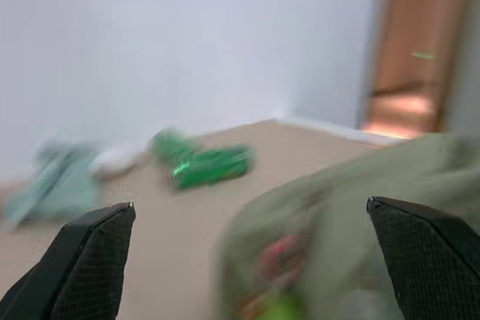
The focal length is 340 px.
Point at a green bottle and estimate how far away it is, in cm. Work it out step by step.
Position in the image: (215, 165)
Opposite edges: (209, 150), (215, 182)
Size in pixels = sqrt((215 - 209)^2 + (182 - 150)^2) = 33 px
Physical size: about 5.5 cm
Depth = focal length * physical size / size in pixels = 340 * 5.5 / 33 = 56.7 cm
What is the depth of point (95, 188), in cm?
58.2
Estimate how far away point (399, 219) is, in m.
0.088
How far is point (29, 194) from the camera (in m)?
0.514
